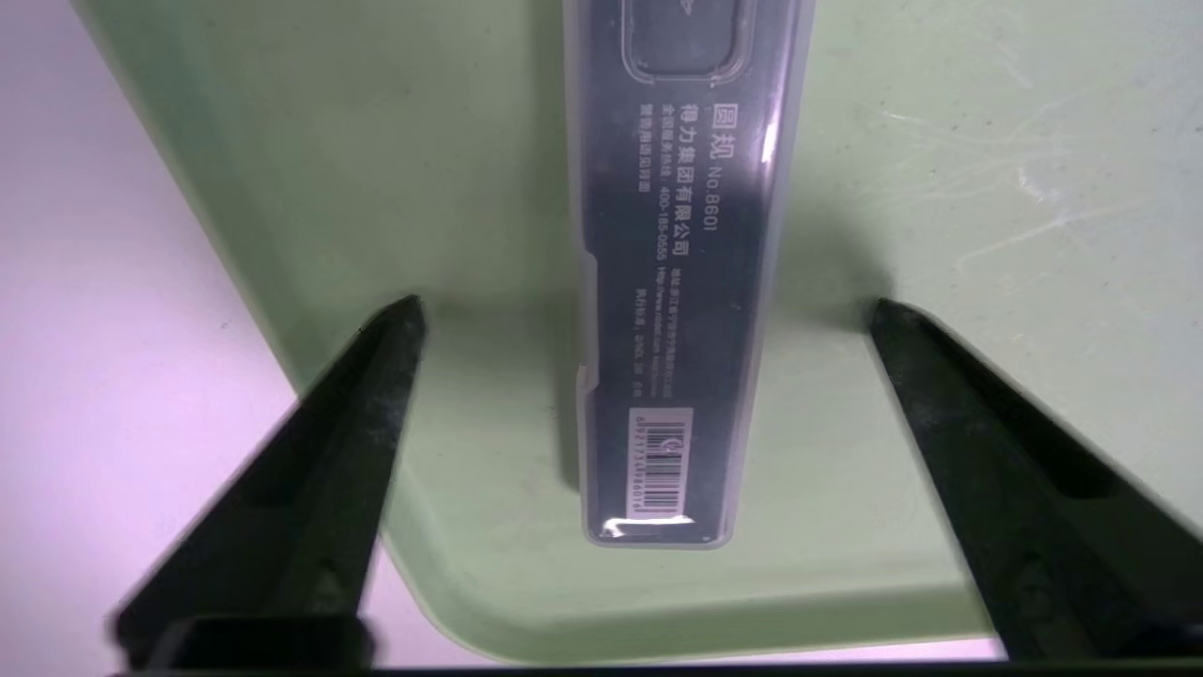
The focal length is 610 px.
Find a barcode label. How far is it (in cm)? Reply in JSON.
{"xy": [658, 431], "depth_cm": 12.6}
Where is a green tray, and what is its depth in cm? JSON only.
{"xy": [352, 120], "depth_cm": 11.0}
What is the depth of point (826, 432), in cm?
14.3
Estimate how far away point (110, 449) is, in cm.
16.0
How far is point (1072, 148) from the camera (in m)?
0.107
